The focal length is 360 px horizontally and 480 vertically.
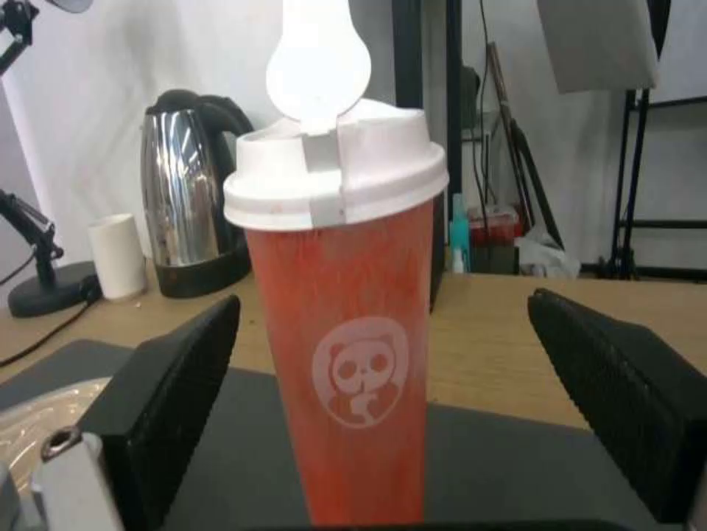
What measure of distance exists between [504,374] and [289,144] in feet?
0.98

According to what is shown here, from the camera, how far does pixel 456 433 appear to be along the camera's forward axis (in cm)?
28.5

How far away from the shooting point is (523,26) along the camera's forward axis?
2.19 metres

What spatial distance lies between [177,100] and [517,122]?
2315 mm

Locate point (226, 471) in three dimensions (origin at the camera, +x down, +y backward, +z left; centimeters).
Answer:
(12.1, -27.8, 10.1)

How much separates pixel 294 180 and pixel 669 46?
97.51 inches

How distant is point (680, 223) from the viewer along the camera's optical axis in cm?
205.2

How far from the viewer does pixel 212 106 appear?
0.54 m

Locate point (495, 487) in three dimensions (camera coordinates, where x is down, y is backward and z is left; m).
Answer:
(0.113, -0.241, -0.095)

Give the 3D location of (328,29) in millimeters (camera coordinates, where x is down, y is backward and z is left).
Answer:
(-53, -106, 8)

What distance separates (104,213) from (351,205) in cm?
94.9

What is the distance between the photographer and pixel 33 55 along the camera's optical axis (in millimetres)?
782

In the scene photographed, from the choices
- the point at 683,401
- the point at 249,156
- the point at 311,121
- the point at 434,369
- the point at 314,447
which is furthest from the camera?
the point at 434,369

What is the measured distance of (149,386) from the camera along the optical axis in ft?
0.26

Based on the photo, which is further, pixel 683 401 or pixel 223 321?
pixel 223 321

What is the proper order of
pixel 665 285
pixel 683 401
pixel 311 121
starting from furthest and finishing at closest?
pixel 665 285 > pixel 311 121 > pixel 683 401

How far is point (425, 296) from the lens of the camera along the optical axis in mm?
143

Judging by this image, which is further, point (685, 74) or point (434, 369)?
point (685, 74)

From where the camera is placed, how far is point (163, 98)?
0.54 meters

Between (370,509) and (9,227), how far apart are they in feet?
3.70

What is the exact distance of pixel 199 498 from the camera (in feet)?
0.86

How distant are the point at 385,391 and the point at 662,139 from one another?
264.2cm

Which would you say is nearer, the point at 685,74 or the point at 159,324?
the point at 159,324
